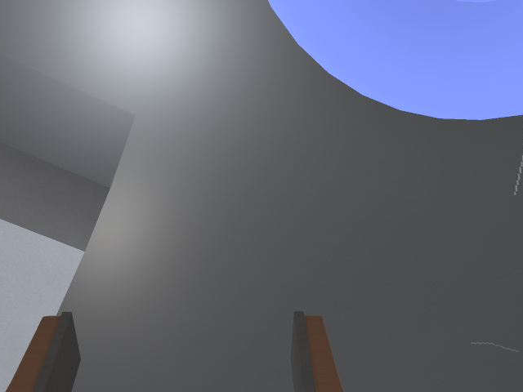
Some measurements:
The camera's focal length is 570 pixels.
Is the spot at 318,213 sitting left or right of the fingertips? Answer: right
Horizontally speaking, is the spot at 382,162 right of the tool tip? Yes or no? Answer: yes
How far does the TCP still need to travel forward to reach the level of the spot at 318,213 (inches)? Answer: 3.3 inches
